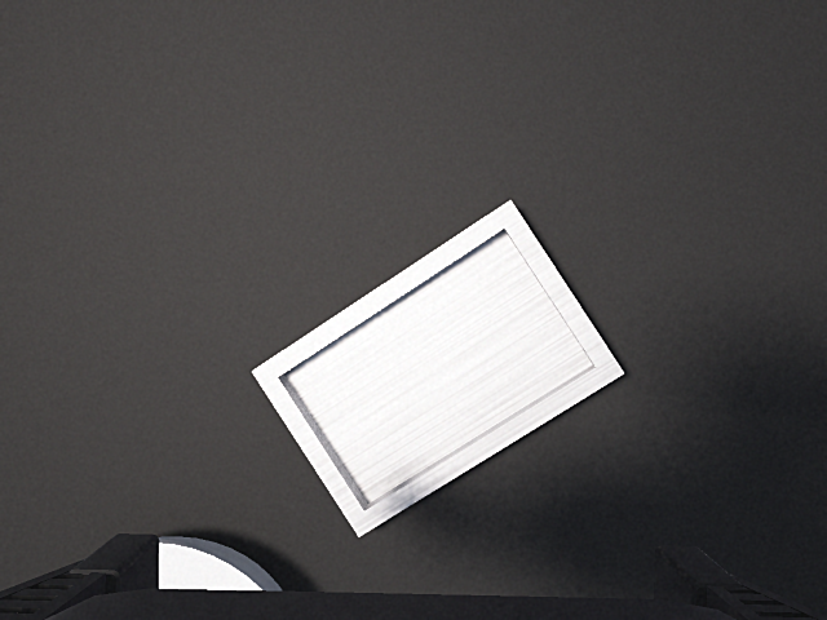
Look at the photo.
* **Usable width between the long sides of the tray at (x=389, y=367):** 6 centimeters
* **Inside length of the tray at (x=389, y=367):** 10 centimeters
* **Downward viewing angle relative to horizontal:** 84°
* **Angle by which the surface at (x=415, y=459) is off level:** 0°
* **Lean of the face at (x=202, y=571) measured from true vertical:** 90°
